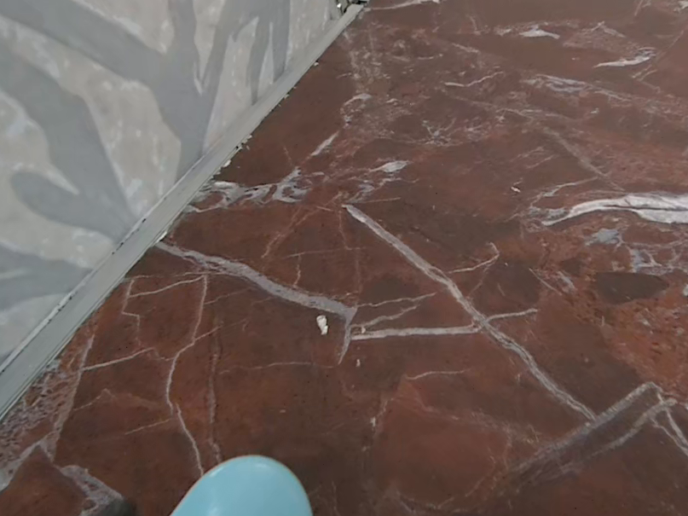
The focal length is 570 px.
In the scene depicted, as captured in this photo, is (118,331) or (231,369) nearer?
(231,369)

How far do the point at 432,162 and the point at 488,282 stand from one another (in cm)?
7.7

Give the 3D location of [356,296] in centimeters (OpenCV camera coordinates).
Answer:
(0.7, 1.4, 24.0)

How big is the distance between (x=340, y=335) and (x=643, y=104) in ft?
0.637

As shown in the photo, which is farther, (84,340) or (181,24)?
(181,24)

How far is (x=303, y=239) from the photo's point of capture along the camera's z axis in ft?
0.874

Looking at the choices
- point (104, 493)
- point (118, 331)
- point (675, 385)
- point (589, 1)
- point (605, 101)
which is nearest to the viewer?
point (675, 385)

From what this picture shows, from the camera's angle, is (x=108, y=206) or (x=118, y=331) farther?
(x=108, y=206)

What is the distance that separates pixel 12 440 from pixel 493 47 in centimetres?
29.7

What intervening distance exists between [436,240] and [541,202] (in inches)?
2.02

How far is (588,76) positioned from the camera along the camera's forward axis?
0.302 meters

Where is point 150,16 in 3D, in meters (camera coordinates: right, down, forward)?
(-0.110, -0.133, 0.346)

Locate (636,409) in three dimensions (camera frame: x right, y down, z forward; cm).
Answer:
(9.9, 4.7, 18.4)

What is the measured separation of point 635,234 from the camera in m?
0.228

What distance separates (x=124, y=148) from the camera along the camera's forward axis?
35.5 centimetres

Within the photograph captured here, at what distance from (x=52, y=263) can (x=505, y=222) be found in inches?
9.48

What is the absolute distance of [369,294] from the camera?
23.9 centimetres

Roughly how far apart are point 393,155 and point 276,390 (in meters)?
0.127

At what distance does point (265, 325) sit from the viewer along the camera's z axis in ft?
0.792

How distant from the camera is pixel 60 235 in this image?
33.3cm

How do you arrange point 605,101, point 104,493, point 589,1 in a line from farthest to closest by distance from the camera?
1. point 589,1
2. point 605,101
3. point 104,493

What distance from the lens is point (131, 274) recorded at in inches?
10.83

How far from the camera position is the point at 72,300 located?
345mm
